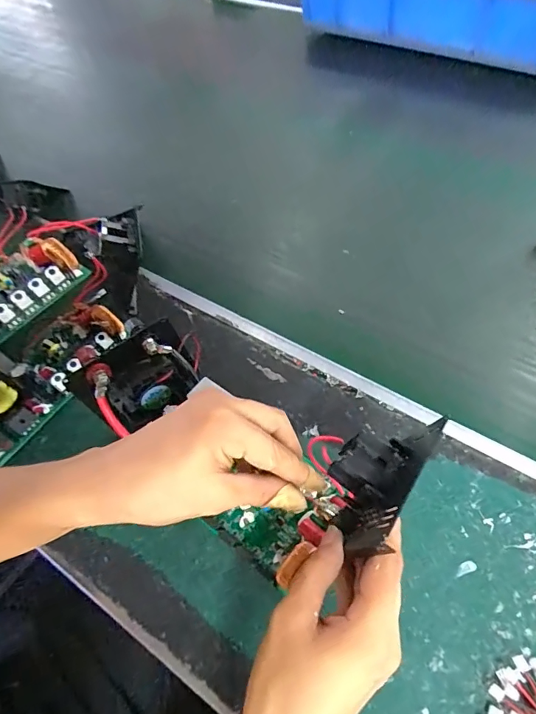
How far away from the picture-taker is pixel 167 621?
1.096 ft

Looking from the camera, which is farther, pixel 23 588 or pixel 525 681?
pixel 23 588

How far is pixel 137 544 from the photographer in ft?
1.213

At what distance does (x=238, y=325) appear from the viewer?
49.3 cm

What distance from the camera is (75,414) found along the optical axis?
485 millimetres

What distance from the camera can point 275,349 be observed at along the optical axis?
1.527 feet

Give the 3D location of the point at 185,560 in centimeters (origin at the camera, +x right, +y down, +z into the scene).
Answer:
(-6.5, 16.9, 35.4)

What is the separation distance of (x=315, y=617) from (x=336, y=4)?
1.027 m

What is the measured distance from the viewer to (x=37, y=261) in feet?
1.633

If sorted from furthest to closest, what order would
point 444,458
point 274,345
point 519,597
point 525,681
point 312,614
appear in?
point 274,345 → point 444,458 → point 519,597 → point 525,681 → point 312,614

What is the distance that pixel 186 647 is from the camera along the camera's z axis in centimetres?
32.0

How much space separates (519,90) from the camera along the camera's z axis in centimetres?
75.9

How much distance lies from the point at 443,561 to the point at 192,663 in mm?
203

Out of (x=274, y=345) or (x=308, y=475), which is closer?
(x=308, y=475)

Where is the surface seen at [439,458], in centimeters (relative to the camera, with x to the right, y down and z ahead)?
(15.4, 9.2, 36.0)

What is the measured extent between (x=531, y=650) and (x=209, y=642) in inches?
9.18

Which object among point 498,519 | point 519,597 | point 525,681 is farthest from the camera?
point 498,519

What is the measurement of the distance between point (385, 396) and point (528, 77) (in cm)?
71.9

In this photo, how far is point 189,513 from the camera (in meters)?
0.251

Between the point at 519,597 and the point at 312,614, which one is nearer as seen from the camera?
the point at 312,614

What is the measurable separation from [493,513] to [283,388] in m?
0.222

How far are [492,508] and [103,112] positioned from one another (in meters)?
1.346

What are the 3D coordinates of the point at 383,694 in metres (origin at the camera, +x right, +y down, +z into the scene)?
(0.080, 0.233, 0.276)
